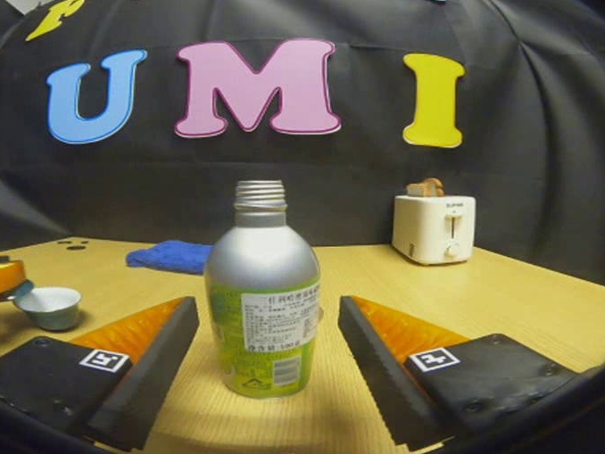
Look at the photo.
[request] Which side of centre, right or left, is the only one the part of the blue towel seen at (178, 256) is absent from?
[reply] Right.
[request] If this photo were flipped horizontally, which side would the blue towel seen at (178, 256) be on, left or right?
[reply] Right.
